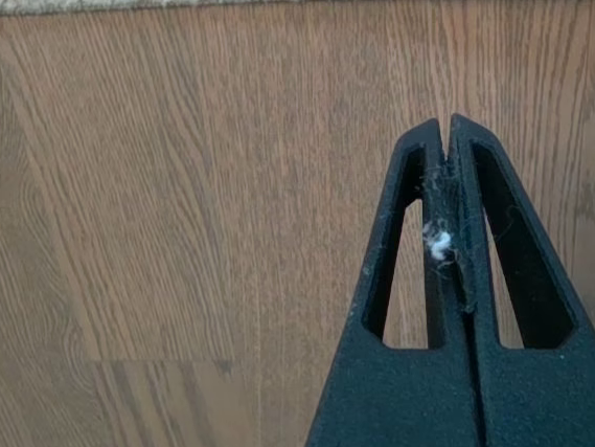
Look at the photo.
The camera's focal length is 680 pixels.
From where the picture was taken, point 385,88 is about 434 mm away.
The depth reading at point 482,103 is 428 mm.
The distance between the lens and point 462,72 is 421 mm.
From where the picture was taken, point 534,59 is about 409 mm away.
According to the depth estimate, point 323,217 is 485 mm from the camera.
